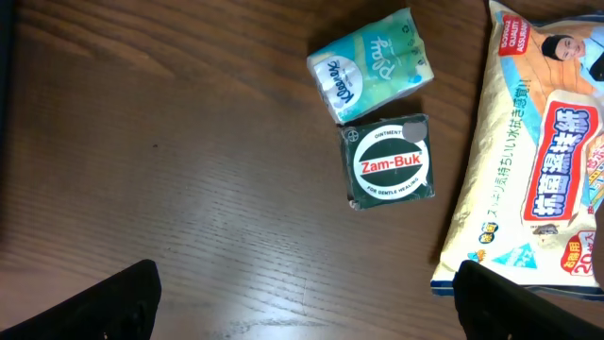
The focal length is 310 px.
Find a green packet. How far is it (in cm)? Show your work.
Position in the image: (370, 67)
Edge pixels: (320, 91), (423, 43)
Size in the image = √((423 - 320)² + (91 - 43)²) = 114 px
Physical size ≈ 7.6 cm
Distance = focal length × physical size / size in the image = 310 × 7.6 / 114 = 20.7 cm
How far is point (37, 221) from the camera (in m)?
0.25
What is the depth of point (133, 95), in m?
0.23
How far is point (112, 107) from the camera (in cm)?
23.4
